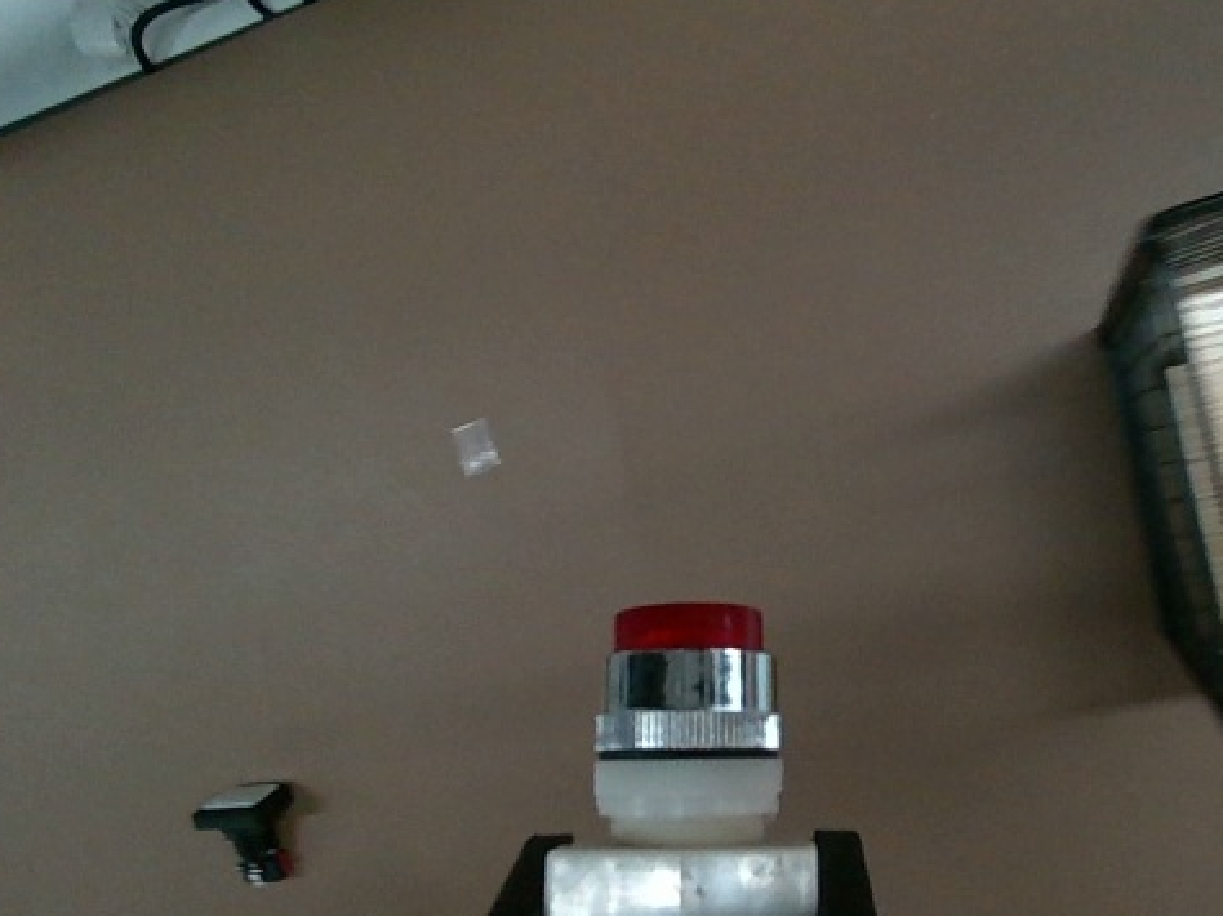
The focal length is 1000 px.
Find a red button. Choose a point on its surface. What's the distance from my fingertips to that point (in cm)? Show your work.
Where the fingertips would meet: pixel (693, 889), depth ≈ 16.4 cm
Red button: pixel (659, 628), depth ≈ 15.7 cm
Forward = object depth - fingertip depth = 15.7 - 16.4 = -0.7 cm
Right of the fingertips ≈ -0.5 cm
Down from the fingertips ≈ -4.4 cm
Total distance = √(forward² + right² + down²) = √((-0.7)² + (-0.5)² + (-4.4)²) = 4.5 cm
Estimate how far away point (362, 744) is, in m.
0.624
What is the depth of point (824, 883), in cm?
14.1
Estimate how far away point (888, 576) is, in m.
0.524
